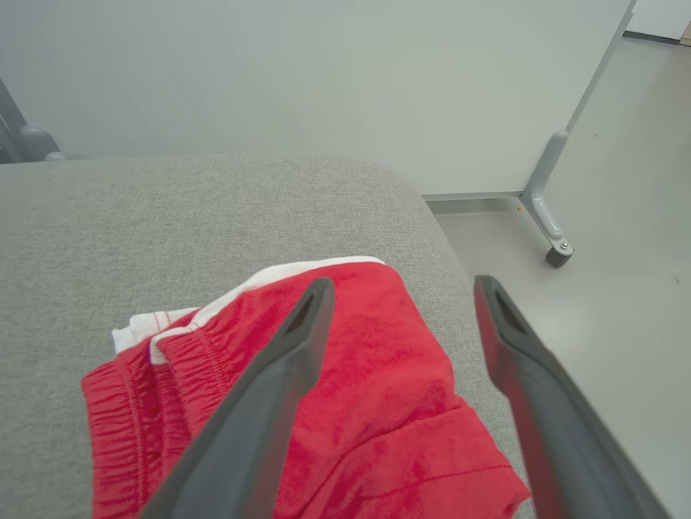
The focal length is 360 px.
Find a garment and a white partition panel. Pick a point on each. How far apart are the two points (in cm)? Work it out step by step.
Garment: at (361, 419), depth ~ 15.1 cm
White partition panel: at (289, 73), depth ~ 55.1 cm
Offset across the image ~ 38.6 cm
Depth offset = 55.1 - 15.1 = 40.0 cm
Distance = sqrt(offset across the image**2 + depth offset**2) = sqrt(38.6**2 + 40.0**2) = 55.6 cm
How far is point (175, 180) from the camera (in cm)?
29.4
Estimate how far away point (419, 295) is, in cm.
25.1
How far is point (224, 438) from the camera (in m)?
0.061
